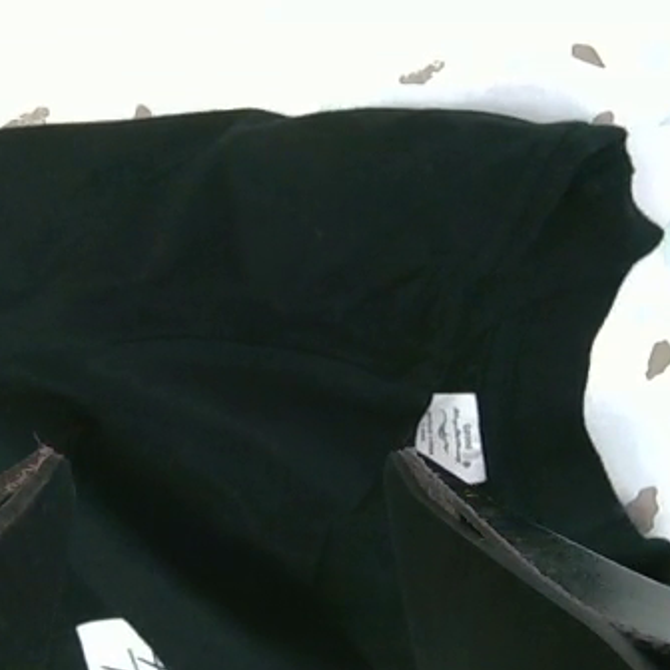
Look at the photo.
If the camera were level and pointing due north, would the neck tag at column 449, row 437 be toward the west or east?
east
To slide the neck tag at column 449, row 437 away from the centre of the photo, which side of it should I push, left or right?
left
